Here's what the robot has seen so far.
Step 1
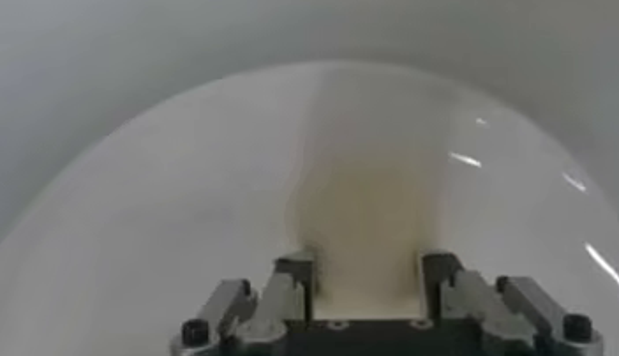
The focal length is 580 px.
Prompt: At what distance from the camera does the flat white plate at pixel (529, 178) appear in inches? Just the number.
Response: 10.5

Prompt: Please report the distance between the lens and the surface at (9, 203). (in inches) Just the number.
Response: 9.7

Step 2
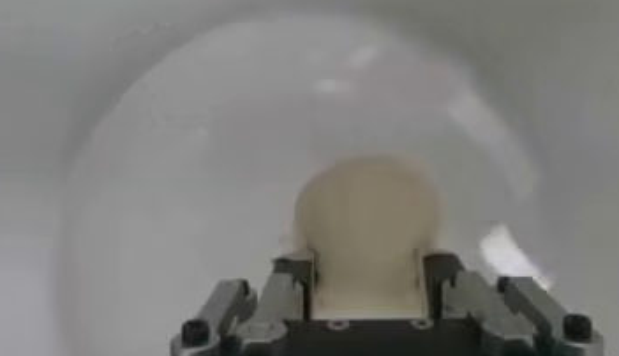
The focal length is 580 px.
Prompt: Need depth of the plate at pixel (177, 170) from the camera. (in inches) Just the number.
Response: 14.3

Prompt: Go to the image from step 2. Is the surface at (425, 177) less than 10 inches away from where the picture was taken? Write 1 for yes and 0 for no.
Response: 0

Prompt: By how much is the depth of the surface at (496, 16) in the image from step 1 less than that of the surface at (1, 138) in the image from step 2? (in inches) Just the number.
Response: 3.3

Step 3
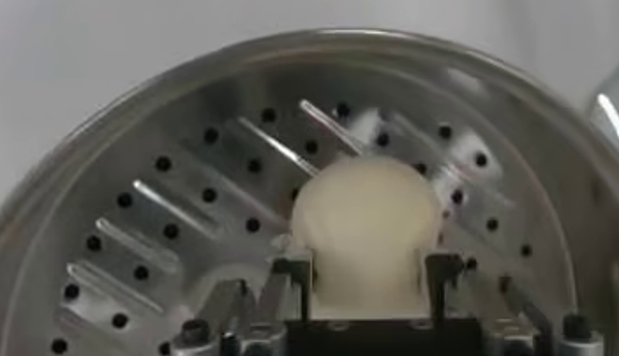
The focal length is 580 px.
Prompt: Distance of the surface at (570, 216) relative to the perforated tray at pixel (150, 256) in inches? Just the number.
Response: 7.9

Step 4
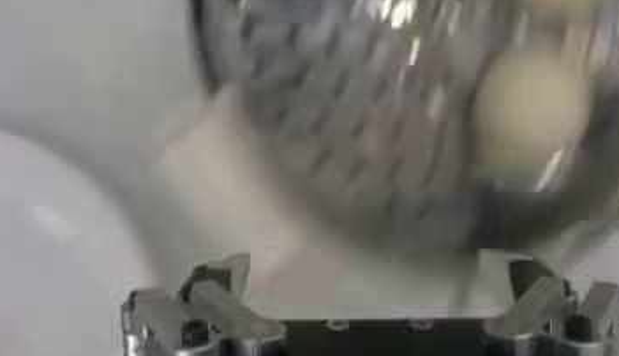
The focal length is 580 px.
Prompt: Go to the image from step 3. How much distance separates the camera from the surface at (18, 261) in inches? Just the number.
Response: 9.5

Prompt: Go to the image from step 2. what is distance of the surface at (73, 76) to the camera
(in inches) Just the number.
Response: 14.1

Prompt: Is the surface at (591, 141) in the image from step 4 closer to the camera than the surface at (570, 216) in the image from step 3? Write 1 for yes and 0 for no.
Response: 0

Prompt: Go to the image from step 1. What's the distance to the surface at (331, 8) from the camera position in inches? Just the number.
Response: 10.2

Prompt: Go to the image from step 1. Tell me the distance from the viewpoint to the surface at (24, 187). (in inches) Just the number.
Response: 9.7

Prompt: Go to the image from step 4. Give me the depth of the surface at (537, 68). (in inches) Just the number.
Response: 12.8

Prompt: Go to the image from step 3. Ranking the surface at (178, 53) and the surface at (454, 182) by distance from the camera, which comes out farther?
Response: surface at (178, 53)

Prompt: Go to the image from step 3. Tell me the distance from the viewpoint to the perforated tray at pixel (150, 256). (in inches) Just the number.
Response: 10.6

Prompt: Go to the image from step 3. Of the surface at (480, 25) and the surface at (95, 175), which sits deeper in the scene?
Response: surface at (480, 25)

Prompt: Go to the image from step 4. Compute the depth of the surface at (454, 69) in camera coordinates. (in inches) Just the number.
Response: 13.8

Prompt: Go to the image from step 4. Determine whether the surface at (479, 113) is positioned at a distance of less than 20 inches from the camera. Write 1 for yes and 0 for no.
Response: 1

